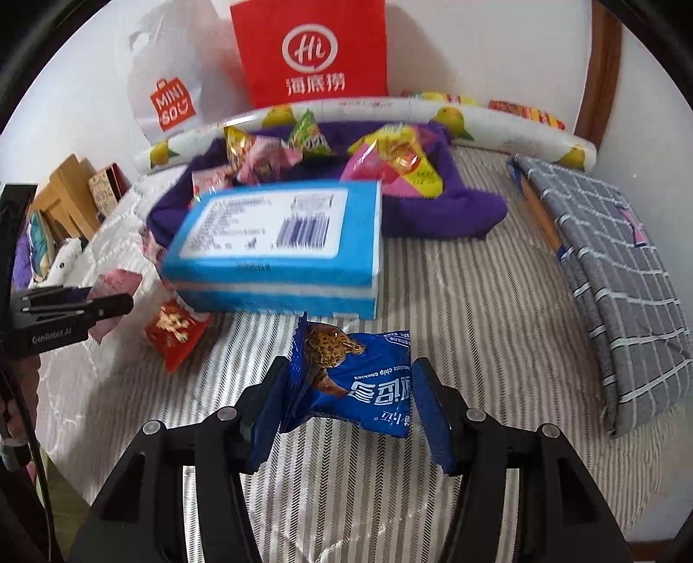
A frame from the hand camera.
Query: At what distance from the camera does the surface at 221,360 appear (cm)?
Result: 17.5 centimetres
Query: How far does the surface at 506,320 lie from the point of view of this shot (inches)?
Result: 7.1 inches
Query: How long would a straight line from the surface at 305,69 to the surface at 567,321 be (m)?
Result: 0.462 metres
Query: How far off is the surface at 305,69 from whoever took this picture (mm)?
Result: 293 millimetres
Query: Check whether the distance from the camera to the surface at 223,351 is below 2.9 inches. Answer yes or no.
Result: no
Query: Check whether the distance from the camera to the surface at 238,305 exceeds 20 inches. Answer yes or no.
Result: no
